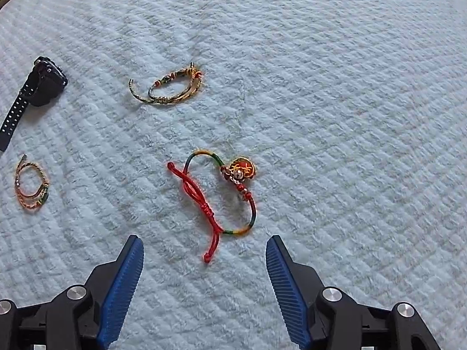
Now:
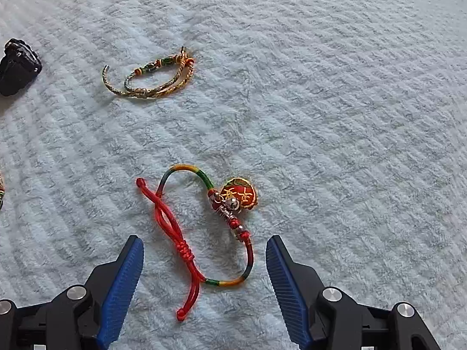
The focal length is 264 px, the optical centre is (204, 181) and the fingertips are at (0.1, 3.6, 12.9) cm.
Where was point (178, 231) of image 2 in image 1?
[201, 196]
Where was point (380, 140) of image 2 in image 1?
[347, 124]
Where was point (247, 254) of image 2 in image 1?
[251, 210]
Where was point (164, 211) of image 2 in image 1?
[190, 183]
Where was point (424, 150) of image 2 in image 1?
[385, 129]
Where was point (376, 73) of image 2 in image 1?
[345, 71]
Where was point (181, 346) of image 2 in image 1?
[208, 284]
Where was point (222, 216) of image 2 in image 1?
[231, 183]
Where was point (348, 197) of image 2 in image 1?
[323, 167]
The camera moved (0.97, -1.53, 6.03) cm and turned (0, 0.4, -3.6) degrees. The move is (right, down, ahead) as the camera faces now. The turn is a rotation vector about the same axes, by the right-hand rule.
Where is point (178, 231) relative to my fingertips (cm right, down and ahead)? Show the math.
Same point in image 1: (201, 196)
Lens distortion: small
Corrected for the turn = (201, 196) rotated by (0, -0.4, 3.6) degrees = (198, 196)
Parallax in y = 196 − 231 = -35 px
Pixels from centre = 196 − 181 = 15 px
Depth = (focal length × move down − pixels from centre × move ahead) ÷ parallax = (264 × (-1.53) − 15 × 6.03) ÷ (-35) = (-403.92 − 90.45) ÷ (-35) = -494.37 ÷ (-35) = 14.1 cm
Right of the camera = (x − centre x) × depth ÷ focal length = (178 − 204) × 14.1 ÷ 264 = -1.4 cm
Down from the camera = (y − centre y) × depth ÷ focal length = (231 − 181) × 14.1 ÷ 264 = 2.7 cm
From the fingertips = (right, down, depth) − fingertips = (-1.4, 2.7, 14.1) − (0.1, 3.6, 12.9) = (-1.5, -0.9, 1.2) cm
Would closing now pinch that exact spot? maybe
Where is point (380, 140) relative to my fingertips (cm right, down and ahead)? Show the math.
Same point in image 1: (347, 124)
Lens distortion: too large to triangulate
Estimated depth ≈ 15.1 cm
Right of the camera ≈ 12.1 cm
Down from the camera ≈ -2.8 cm
From the fingertips = (right, down, depth) − fingertips = (12.1, -2.8, 15.1) − (0.1, 3.6, 12.9) = (12.0, -6.4, 2.2) cm
Would closing now pinch that exact spot? no
